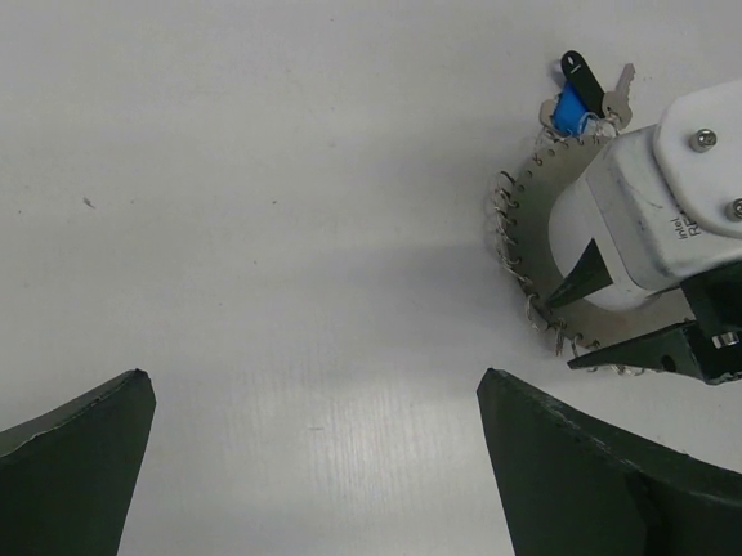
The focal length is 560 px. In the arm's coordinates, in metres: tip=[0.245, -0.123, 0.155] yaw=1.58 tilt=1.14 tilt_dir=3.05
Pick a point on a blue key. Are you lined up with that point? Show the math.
Blue key: pixel (572, 110)
Where the gripper would land if it went straight down: (263, 420)
Error right in the picture ≈ 0.190 m
Error up in the picture ≈ 0.195 m
Picture right, in the arm's axes = (cos(yaw), sin(yaw)) = (cos(1.58), sin(1.58)) = (-0.009, 1.000)
Picture up, in the arm's axes = (-sin(yaw), cos(yaw)) = (-1.000, -0.009)
Move = error right * picture right + error up * picture up = 0.190 * (-0.009, 1.000) + 0.195 * (-1.000, -0.009) = (-0.197, 0.188) m
Target = tip + move = (0.245, -0.123) + (-0.197, 0.188) = (0.048, 0.065) m
Length of the move = sqrt((-0.197)^2 + 0.188^2) = 0.272 m
Lined up (within 0.02 m)? 0.272 >= 0.02, so no
